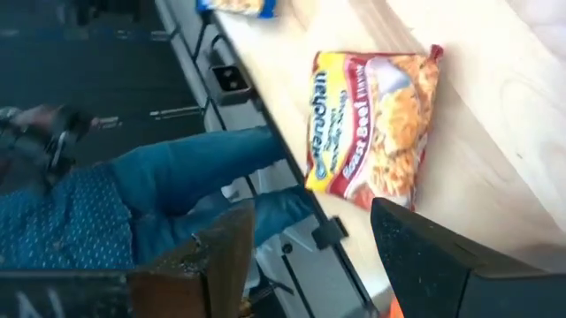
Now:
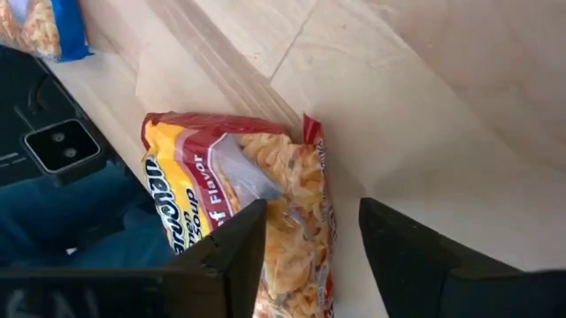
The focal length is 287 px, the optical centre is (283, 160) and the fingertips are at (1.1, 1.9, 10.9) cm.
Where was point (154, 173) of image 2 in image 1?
[320, 81]
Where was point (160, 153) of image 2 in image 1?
[330, 67]
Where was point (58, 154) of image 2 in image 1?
[227, 83]
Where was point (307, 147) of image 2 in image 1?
[432, 60]
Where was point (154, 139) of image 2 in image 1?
[326, 60]
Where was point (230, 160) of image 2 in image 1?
[382, 65]
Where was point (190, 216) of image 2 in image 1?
[336, 111]
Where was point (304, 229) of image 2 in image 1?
[420, 106]
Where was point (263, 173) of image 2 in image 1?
[401, 73]
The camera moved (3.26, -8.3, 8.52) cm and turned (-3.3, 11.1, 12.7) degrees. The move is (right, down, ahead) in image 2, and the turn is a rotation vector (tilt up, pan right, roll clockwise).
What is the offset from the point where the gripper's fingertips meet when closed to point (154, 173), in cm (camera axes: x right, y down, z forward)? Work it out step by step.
Match in image 1: (320, 81)
Lens distortion: small
Corrected for the turn = (320, 81) rotated by (3.3, -11.1, -12.7) degrees = (244, 63)
Parallax in y = 63 − 173 = -110 px
Pixels from centre = 63 − 160 = -97 px
Depth = (focal length × move down − pixels from centre × move ahead) ÷ parallax = (287 × (-8.3) − (-97) × 8.52) ÷ (-110) = (-2382.1 − (-826.44)) ÷ (-110) = -1555.66 ÷ (-110) = 14.1 cm
Right of the camera = (x − centre x) × depth ÷ focal length = (154 − 283) × 14.1 ÷ 287 = -6.3 cm
Down from the camera = (y − centre y) × depth ÷ focal length = (173 − 160) × 14.1 ÷ 287 = 0.6 cm
Offset = (right, down, depth) − fingertips = (-6.3, 0.6, 14.1) − (1.1, 1.9, 10.9) = (-7.4, -1.3, 3.2) cm
Between the fingers? no
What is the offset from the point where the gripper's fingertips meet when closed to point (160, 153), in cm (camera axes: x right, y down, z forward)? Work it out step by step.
Match in image 1: (330, 67)
Lens distortion: small
Corrected for the turn = (330, 67) rotated by (3.3, -11.1, -12.7) degrees = (251, 47)
Parallax in y = 47 − 153 = -106 px
Pixels from centre = 47 − 160 = -113 px
Depth = (focal length × move down − pixels from centre × move ahead) ÷ parallax = (287 × (-8.3) − (-113) × 8.52) ÷ (-106) = (-2382.1 − (-962.76)) ÷ (-106) = -1419.34 ÷ (-106) = 13.4 cm
Right of the camera = (x − centre x) × depth ÷ focal length = (160 − 283) × 13.4 ÷ 287 = -5.7 cm
Down from the camera = (y − centre y) × depth ÷ focal length = (153 − 160) × 13.4 ÷ 287 = -0.3 cm
Offset = (right, down, depth) − fingertips = (-5.7, -0.3, 13.4) − (1.1, 1.9, 10.9) = (-6.8, -2.2, 2.5) cm
Between the fingers? no
